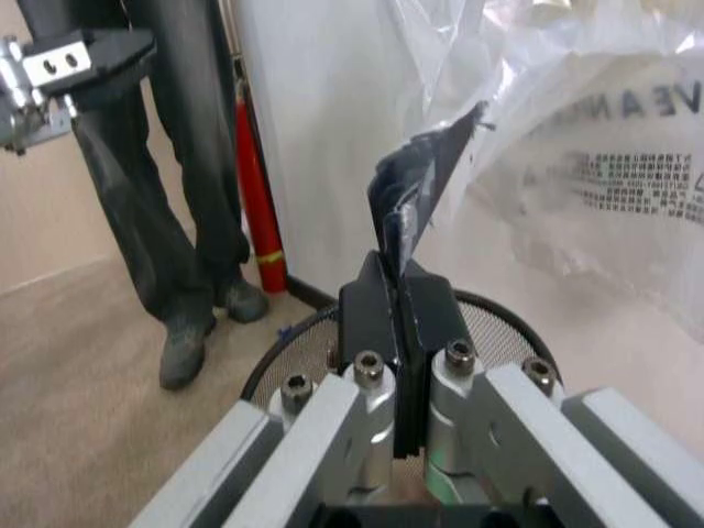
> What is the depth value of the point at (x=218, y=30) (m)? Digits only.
0.780
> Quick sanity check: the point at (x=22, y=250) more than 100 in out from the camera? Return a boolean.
false
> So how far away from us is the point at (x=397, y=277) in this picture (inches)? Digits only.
4.7
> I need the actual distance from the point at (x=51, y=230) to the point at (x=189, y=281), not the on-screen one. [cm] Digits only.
123.6
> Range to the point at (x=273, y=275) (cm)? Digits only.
107.5
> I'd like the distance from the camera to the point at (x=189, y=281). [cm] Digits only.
89.1
